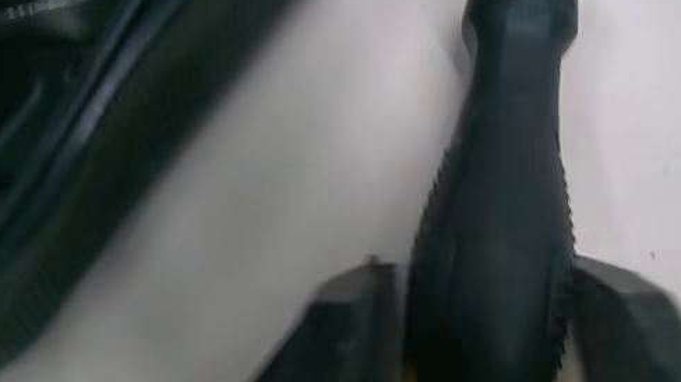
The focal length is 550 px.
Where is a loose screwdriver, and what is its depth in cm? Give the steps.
Pixel: (494, 214)
Edge pixels: (433, 188), (567, 195)
Apparent size = sqrt((567 - 433)^2 + (195 - 188)^2) = 134 px
True size: about 2.3 cm
Depth = focal length * true size / apparent size = 550 * 2.3 / 134 = 9.4 cm
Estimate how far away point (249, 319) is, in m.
0.098
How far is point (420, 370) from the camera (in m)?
0.084
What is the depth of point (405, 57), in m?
0.110
